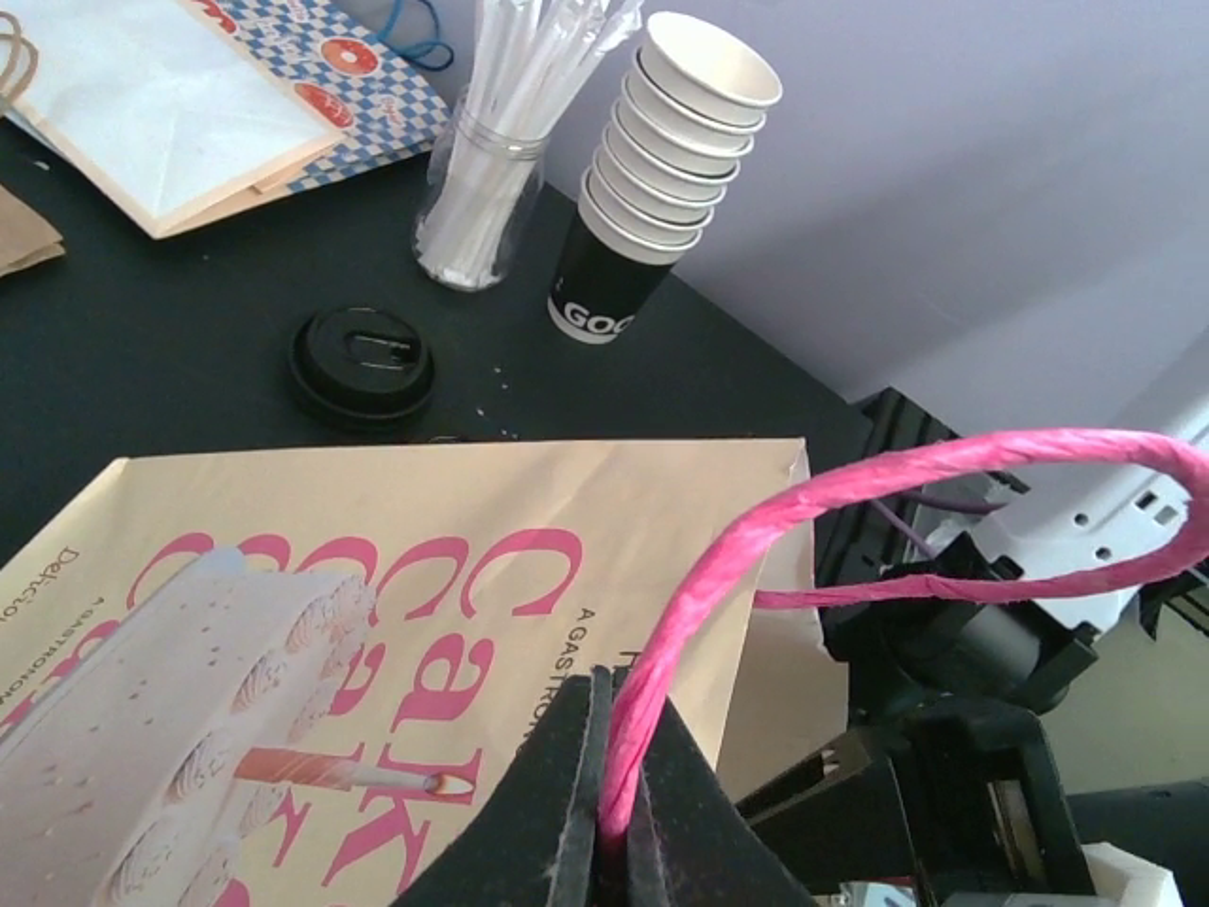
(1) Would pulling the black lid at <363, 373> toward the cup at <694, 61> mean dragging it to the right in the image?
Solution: yes
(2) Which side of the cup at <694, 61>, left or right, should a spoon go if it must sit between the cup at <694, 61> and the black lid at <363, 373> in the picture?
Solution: left
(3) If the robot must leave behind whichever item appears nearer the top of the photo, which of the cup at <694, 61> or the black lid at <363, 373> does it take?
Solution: the black lid
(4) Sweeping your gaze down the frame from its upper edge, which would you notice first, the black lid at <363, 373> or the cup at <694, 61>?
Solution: the cup
